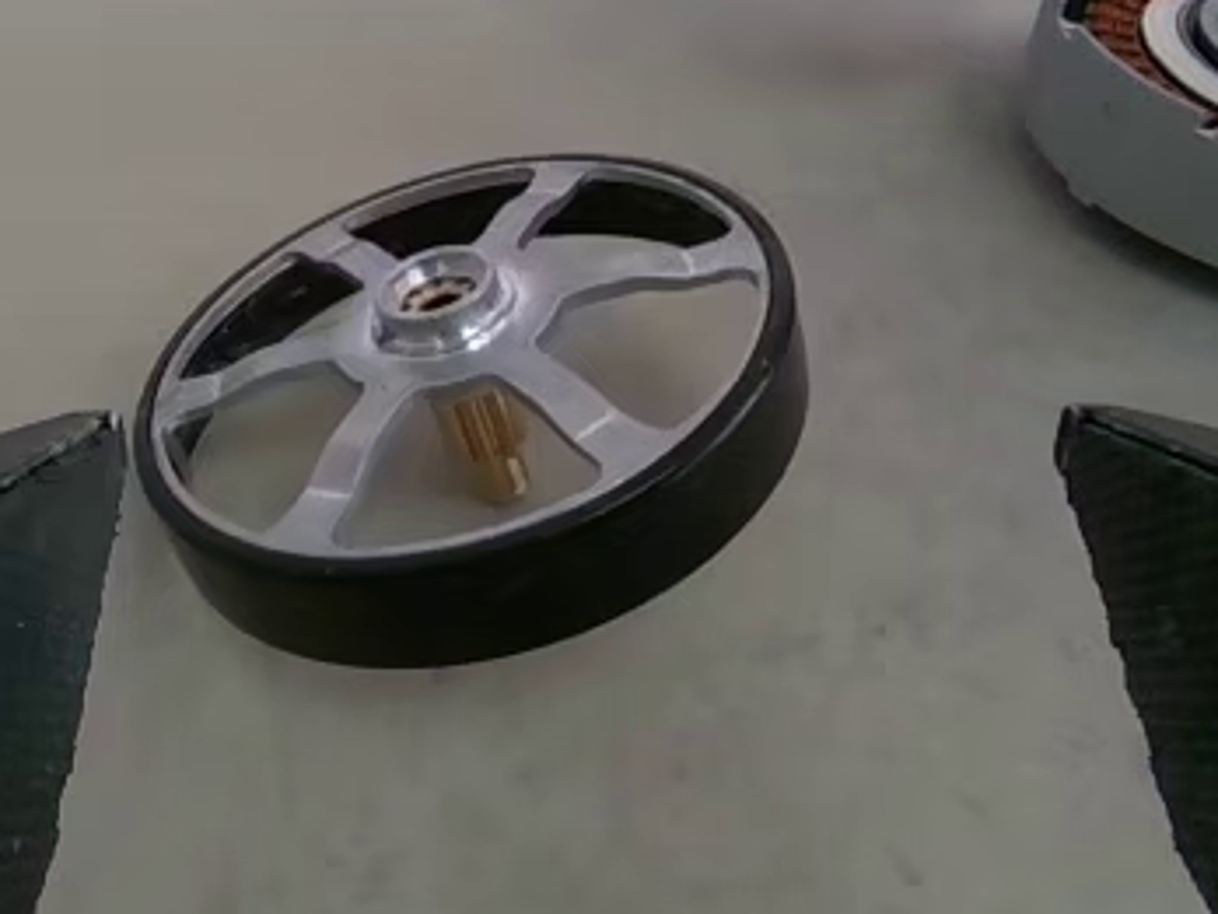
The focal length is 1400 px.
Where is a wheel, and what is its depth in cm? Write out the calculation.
Position in the image: (425, 292)
Edge pixels: (163, 518), (794, 308)
Size in the image = sqrt((794 - 163)**2 + (518 - 308)**2) = 665 px
True size ~ 6.5 cm
Depth = focal length * true size / size in the image = 1400 * 6.5 / 665 = 13.7 cm
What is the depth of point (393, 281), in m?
0.15
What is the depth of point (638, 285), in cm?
14.5
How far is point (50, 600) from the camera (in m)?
0.09
